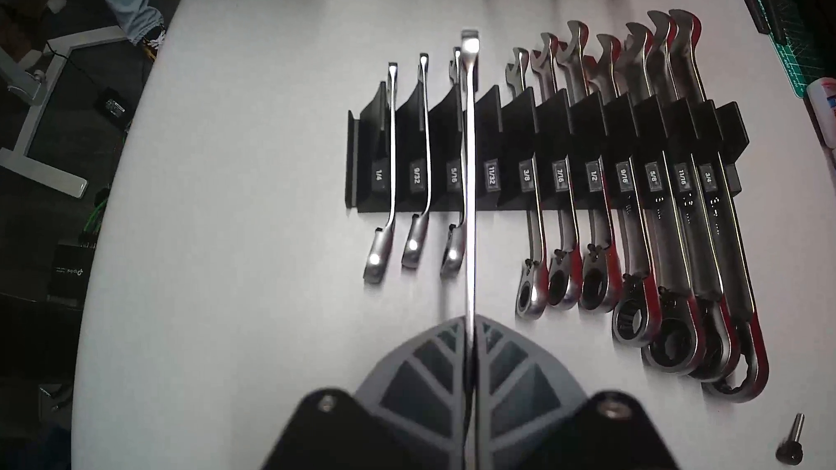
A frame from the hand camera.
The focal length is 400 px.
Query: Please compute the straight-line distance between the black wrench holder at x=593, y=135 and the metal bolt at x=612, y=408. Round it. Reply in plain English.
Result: Straight-line distance, the black wrench holder at x=593, y=135 to the metal bolt at x=612, y=408: 16cm.
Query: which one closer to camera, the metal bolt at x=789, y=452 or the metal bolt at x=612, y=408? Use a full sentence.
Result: Comparing how far the metal bolt at x=789, y=452 and the metal bolt at x=612, y=408 are from the camera, the nearer is the metal bolt at x=612, y=408.
